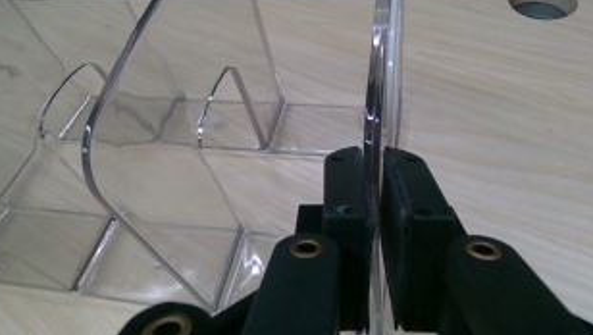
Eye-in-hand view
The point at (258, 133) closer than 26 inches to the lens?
Yes.

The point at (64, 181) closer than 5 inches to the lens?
No.

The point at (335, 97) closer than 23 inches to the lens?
Yes.

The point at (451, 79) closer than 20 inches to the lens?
Yes.

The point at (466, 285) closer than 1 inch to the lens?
No.

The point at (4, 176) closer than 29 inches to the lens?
Yes.

